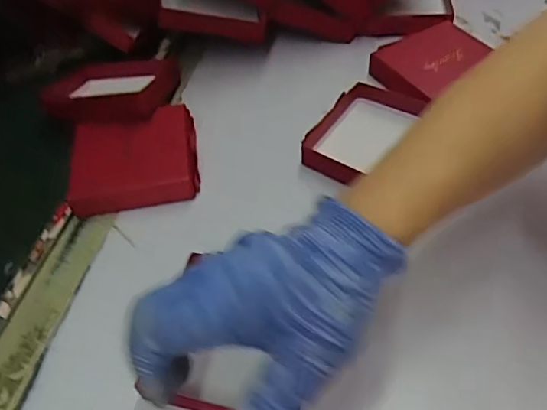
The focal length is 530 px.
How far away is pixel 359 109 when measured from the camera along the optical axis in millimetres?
439

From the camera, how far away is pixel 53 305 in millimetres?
351

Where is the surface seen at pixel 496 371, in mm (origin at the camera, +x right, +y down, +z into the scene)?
(127, 95, 302)

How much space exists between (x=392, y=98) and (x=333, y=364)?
0.279 metres

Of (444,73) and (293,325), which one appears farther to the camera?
(444,73)

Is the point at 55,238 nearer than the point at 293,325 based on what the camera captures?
No

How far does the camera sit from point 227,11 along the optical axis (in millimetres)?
468

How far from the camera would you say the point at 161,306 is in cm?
22.6

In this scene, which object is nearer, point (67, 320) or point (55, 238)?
point (67, 320)

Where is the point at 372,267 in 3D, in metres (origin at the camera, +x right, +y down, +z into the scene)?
(0.044, 0.027, 0.232)

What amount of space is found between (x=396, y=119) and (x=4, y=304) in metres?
0.331

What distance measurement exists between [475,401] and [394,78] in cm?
27.1

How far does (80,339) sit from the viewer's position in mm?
335

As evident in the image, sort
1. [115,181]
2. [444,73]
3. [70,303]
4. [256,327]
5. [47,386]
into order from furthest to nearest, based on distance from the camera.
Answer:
[444,73]
[115,181]
[70,303]
[47,386]
[256,327]

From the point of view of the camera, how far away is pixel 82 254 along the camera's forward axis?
0.378 metres

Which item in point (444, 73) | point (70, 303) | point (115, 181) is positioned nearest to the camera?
point (70, 303)

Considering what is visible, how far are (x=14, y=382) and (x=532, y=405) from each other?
0.300 metres

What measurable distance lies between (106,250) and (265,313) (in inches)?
7.92

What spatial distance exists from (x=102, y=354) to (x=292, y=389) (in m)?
0.163

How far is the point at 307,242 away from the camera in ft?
0.778

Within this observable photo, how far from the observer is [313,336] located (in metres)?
0.217

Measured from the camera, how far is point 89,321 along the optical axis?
0.344m

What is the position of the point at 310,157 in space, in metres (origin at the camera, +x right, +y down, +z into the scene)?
(0.028, -0.036, 0.403)
